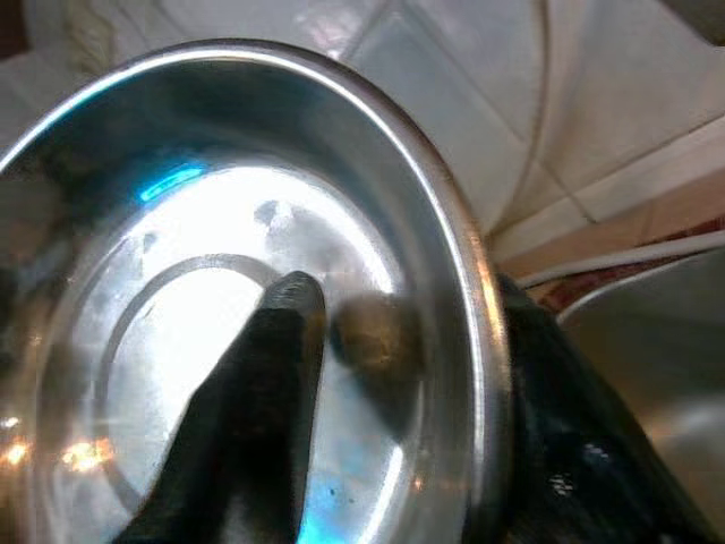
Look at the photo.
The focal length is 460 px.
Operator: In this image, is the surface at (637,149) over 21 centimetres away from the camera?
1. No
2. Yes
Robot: 2.
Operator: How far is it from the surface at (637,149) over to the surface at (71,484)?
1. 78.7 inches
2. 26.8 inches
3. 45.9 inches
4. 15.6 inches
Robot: 4.
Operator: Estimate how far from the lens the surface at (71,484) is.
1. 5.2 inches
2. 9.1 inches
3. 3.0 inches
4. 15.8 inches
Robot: 1.
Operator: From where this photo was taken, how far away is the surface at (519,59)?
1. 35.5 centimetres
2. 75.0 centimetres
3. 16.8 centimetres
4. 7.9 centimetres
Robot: 1.
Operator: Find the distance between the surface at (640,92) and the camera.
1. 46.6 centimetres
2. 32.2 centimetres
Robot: 2.
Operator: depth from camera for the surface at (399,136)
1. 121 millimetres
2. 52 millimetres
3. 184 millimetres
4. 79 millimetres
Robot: 4.
